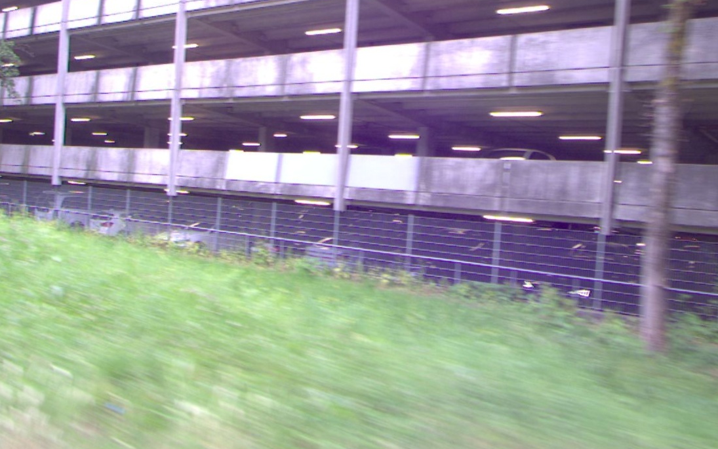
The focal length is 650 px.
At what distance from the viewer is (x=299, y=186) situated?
19115 millimetres

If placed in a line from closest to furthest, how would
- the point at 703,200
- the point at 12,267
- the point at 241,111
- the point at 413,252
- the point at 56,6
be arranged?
the point at 12,267
the point at 703,200
the point at 413,252
the point at 241,111
the point at 56,6

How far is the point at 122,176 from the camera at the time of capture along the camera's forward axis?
24.6m

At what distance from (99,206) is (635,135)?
19959 mm

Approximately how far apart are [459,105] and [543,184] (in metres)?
4.61

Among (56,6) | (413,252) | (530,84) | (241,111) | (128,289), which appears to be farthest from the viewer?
(56,6)

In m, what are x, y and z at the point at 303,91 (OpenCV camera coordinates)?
(-1.58, -3.74, 19.06)

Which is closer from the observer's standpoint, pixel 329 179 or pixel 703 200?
pixel 703 200

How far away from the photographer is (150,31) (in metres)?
25.1

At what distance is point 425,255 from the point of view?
16311 mm

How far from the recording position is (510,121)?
20.2 m

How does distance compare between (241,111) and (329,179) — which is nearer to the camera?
(329,179)

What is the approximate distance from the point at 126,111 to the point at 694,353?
24.4 metres

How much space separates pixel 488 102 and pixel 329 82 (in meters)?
4.52

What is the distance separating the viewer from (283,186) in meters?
19.5

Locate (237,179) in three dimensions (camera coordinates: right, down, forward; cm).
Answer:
(-376, -138, 2080)

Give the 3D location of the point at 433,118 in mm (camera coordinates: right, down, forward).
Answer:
(2500, -3365, 21120)

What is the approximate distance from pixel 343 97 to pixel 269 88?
306 centimetres

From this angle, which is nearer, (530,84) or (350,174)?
(530,84)

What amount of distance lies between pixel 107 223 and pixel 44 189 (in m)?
3.58

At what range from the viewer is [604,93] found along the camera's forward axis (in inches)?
561

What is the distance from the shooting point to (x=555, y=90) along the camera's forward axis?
47.2 ft

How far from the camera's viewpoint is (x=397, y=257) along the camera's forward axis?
17.1m
